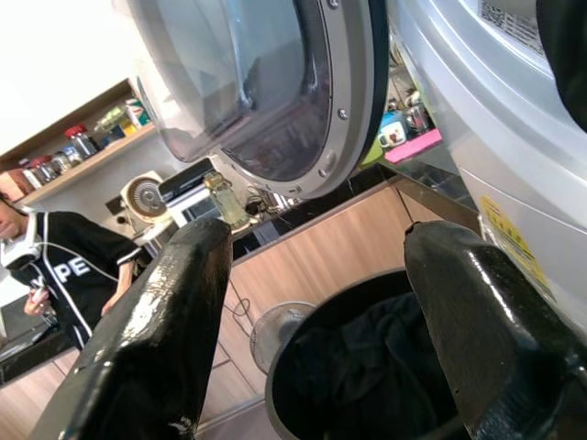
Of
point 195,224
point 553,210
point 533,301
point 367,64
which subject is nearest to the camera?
point 533,301

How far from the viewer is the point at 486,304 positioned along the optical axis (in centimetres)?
6.5

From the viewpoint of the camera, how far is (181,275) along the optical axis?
0.222 feet

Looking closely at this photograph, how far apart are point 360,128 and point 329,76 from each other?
0.174 feet

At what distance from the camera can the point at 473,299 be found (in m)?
0.068

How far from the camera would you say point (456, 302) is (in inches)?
2.93

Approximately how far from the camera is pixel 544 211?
18.8 cm

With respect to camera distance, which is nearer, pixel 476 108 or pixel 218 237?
pixel 218 237

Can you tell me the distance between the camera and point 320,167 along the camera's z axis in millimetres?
393

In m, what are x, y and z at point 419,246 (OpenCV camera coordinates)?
(0.031, 0.008, 0.091)

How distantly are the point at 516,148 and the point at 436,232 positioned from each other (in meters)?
0.139

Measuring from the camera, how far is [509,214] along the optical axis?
237 millimetres

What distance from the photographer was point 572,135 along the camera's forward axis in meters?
0.157

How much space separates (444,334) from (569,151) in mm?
129

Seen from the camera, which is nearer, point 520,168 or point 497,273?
point 497,273

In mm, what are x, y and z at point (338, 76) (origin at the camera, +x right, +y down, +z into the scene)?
(36, -111, 296)

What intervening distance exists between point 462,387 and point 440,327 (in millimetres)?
13

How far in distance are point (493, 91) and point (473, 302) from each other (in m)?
0.170

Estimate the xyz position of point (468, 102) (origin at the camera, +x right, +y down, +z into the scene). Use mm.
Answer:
(105, -68, 221)

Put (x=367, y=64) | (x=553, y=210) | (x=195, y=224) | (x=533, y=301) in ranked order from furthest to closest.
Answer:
1. (x=367, y=64)
2. (x=553, y=210)
3. (x=195, y=224)
4. (x=533, y=301)

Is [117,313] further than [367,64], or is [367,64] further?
[367,64]

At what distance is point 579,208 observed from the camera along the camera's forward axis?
0.529ft
